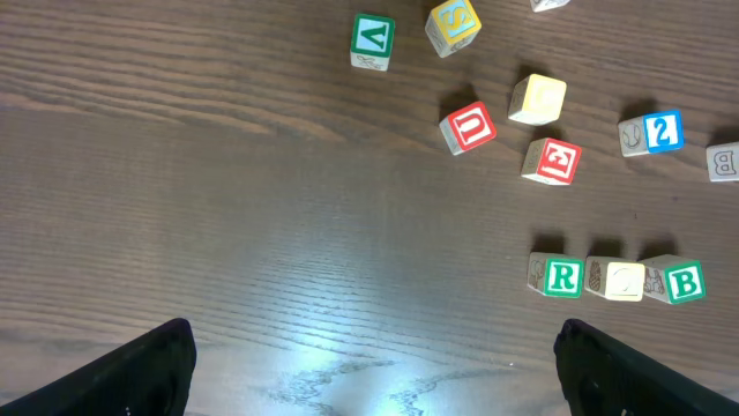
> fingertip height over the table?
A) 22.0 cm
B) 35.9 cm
A) 22.0 cm
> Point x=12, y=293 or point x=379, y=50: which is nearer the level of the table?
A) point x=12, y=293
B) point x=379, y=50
A) point x=12, y=293
